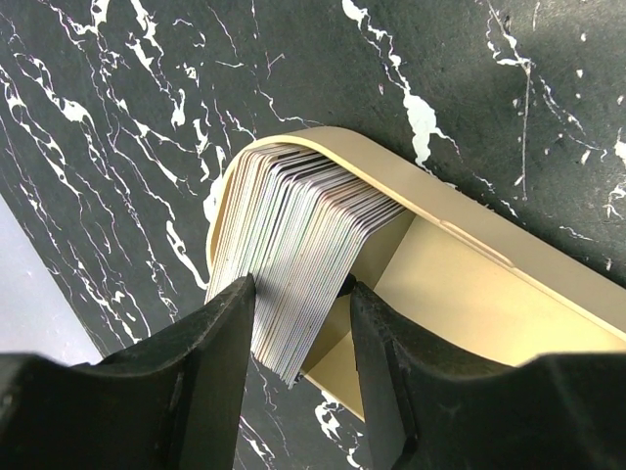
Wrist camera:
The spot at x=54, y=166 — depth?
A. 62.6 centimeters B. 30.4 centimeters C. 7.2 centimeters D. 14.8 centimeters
B
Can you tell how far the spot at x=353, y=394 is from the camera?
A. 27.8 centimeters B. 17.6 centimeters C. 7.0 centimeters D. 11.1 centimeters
B
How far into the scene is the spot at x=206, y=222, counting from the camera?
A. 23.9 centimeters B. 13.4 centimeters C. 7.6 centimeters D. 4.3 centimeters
A
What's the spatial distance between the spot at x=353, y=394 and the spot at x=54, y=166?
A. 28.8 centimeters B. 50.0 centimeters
A
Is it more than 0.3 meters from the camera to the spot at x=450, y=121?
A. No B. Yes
A
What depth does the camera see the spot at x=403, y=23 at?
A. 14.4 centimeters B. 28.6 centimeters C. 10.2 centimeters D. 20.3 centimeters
A
